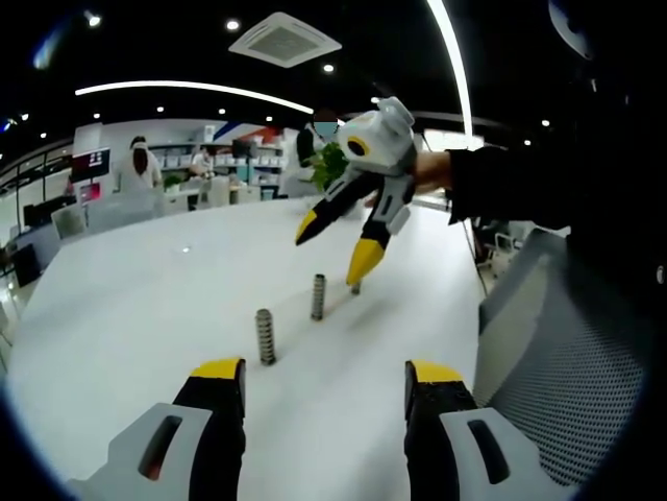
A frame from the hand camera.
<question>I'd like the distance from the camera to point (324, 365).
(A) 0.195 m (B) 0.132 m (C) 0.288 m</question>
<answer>A</answer>
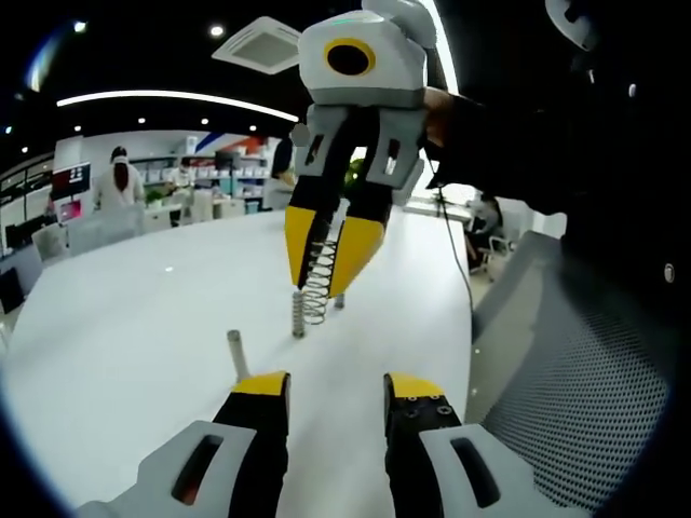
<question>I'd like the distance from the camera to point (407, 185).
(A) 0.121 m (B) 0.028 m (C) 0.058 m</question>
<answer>A</answer>
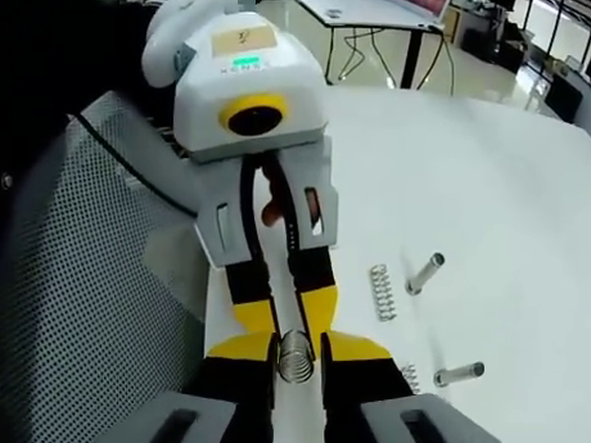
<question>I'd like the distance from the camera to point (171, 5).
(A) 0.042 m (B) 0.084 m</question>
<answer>B</answer>
